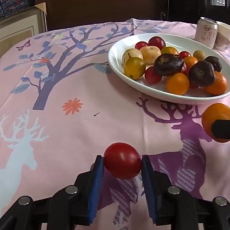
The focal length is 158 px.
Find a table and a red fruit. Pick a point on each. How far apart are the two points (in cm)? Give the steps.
Table: pixel (98, 96), depth ≈ 24.9 cm
Red fruit: pixel (122, 160), depth ≈ 11.7 cm
Difference in the image plane ≈ 8.0 cm
Depth difference = 24.9 - 11.7 = 13.2 cm
Distance = √(difference in the image plane² + depth difference²) = √(8.0² + 13.2²) = 15.4 cm
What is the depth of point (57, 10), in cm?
84.0
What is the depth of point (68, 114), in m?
0.23
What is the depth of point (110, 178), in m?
0.17
